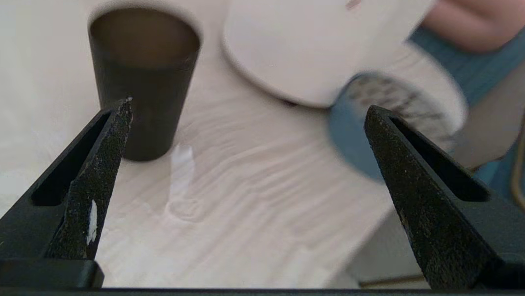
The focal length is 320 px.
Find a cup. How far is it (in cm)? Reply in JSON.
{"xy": [144, 79], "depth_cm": 21.2}
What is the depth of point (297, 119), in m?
0.38
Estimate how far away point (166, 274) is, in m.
0.23
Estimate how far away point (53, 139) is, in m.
0.28
